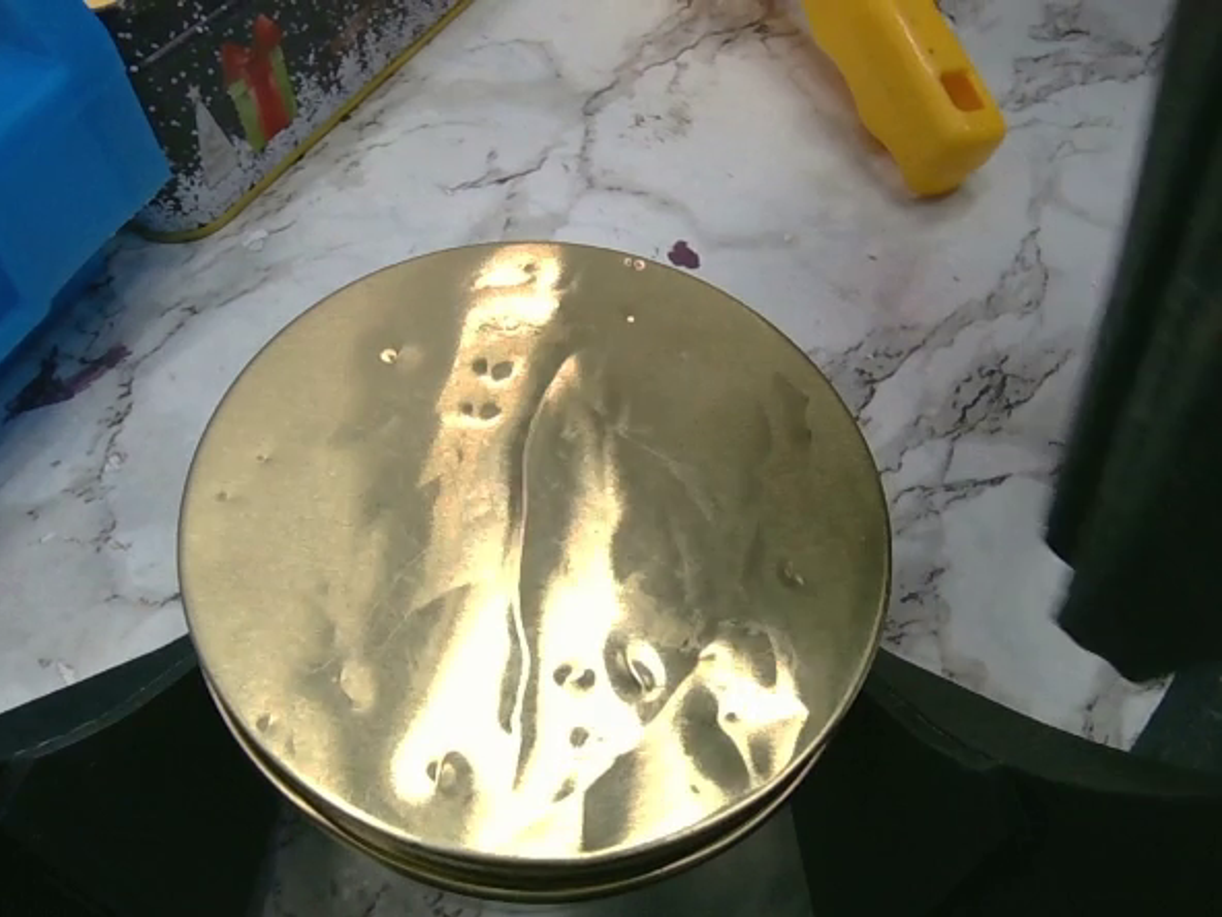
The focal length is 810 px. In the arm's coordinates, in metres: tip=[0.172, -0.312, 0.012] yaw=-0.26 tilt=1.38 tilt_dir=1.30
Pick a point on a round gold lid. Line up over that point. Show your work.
Round gold lid: at (535, 521)
Spot straight below the gripper: (531, 608)
Error right in the picture ≈ -0.001 m
Error up in the picture ≈ -0.014 m, ignoring height (the point only appears above the landing spot because of the viewpoint)
Picture right, in the arm's axes = (cos(yaw), sin(yaw)) = (cos(-0.26), sin(-0.26)) = (0.966, -0.257)
Picture up, in the arm's axes = (-sin(yaw), cos(yaw)) = (0.257, 0.966)
Move = error right * picture right + error up * picture up = -0.001 * (0.966, -0.257) + (-0.014) * (0.257, 0.966) = (-0.005, -0.013) m
Target = tip + move = (0.172, -0.312) + (-0.005, -0.013) = (0.167, -0.325) m
Length of the move = sqrt((-0.005)^2 + (-0.013)^2) = 0.014 m
Lined up to begin with (within 0.02 m)? 0.014 < 0.02, so yes
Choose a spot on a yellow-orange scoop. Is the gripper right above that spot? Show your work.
Yellow-orange scoop: at (925, 104)
Spot straight below the gripper: (531, 608)
Error right in the picture ≈ 0.097 m
Error up in the picture ≈ 0.130 m
Picture right, in the arm's axes = (cos(yaw), sin(yaw)) = (cos(-0.26), sin(-0.26)) = (0.966, -0.257)
Picture up, in the arm's axes = (-sin(yaw), cos(yaw)) = (0.257, 0.966)
Move = error right * picture right + error up * picture up = 0.097 * (0.966, -0.257) + 0.130 * (0.257, 0.966) = (0.127, 0.101) m
Target = tip + move = (0.172, -0.312) + (0.127, 0.101) = (0.299, -0.211) m
Length of the move = sqrt(0.127^2 + 0.101^2) = 0.162 m
Lined up (within 0.02 m)? 0.162 >= 0.02, so no
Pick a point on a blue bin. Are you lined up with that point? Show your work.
Blue bin: at (31, 153)
Spot straight below the gripper: (531, 608)
Error right in the picture ≈ -0.090 m
Error up in the picture ≈ 0.067 m
Picture right, in the arm's axes = (cos(yaw), sin(yaw)) = (cos(-0.26), sin(-0.26)) = (0.966, -0.257)
Picture up, in the arm's axes = (-sin(yaw), cos(yaw)) = (0.257, 0.966)
Move = error right * picture right + error up * picture up = -0.090 * (0.966, -0.257) + 0.067 * (0.257, 0.966) = (-0.070, 0.088) m
Target = tip + move = (0.172, -0.312) + (-0.070, 0.088) = (0.102, -0.224) m
Length of the move = sqrt((-0.070)^2 + 0.088^2) = 0.112 m
Lined up (within 0.02 m)? 0.112 >= 0.02, so no
